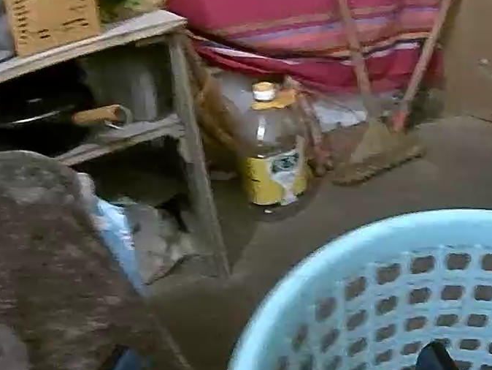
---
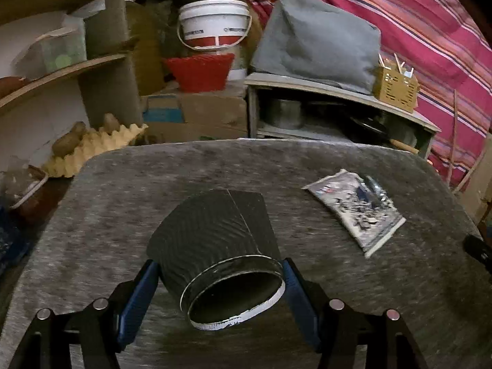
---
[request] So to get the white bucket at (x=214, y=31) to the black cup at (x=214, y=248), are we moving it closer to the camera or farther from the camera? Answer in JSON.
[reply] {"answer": "closer"}
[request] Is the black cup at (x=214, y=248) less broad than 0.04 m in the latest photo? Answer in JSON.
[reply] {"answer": false}
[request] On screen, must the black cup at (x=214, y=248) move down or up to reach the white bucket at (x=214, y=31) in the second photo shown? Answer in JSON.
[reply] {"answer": "up"}
